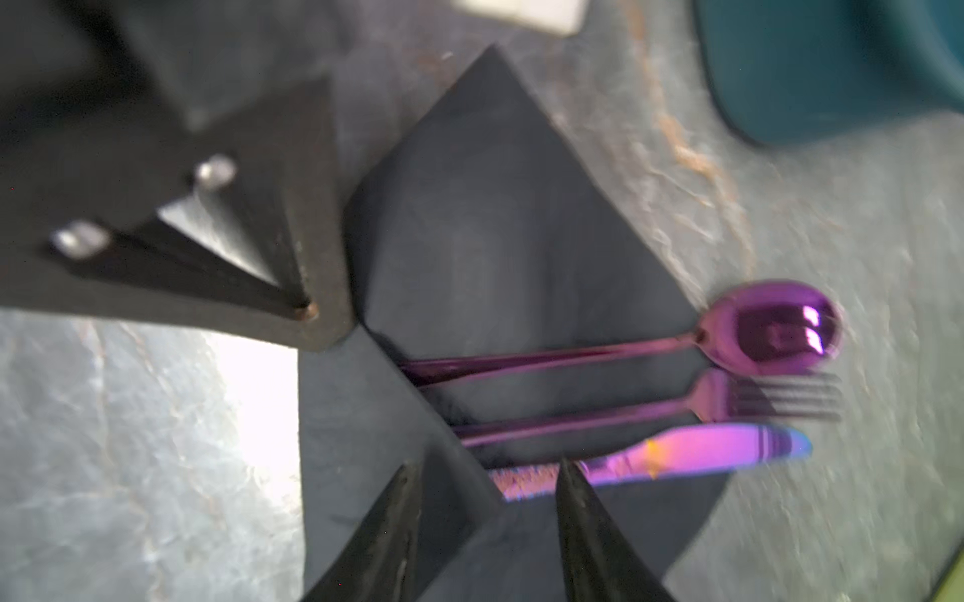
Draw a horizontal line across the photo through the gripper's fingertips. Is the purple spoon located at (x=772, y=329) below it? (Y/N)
N.

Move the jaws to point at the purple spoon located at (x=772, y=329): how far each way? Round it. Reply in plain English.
Lining up the fingers on the purple spoon located at (x=772, y=329) means moving them 11 cm right and 1 cm up.

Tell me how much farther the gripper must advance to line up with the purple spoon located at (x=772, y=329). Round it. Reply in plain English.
Moving straight along its axis, the tool tip reaches the level of the purple spoon located at (x=772, y=329) after 5 cm.

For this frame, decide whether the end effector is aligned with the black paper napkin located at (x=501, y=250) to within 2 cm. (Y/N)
N.

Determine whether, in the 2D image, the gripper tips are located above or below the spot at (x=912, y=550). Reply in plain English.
The gripper tips appear above the spot at (x=912, y=550) in the 2D image.

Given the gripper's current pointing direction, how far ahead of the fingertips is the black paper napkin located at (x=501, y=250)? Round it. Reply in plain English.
To be level with the black paper napkin located at (x=501, y=250), the gripper must still advance 6 cm.

